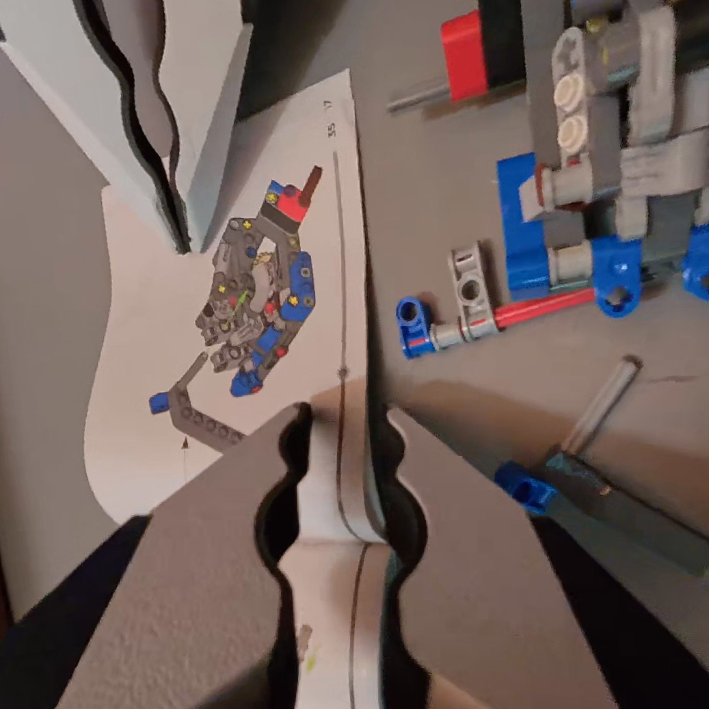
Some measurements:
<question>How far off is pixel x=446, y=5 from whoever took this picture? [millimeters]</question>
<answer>Around 161 mm.</answer>
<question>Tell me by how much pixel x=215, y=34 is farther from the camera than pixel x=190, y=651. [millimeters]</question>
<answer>Around 87 mm.</answer>
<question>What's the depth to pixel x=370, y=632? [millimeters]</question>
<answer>Around 142 mm.</answer>
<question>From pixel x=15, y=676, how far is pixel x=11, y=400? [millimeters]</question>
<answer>Around 208 mm.</answer>
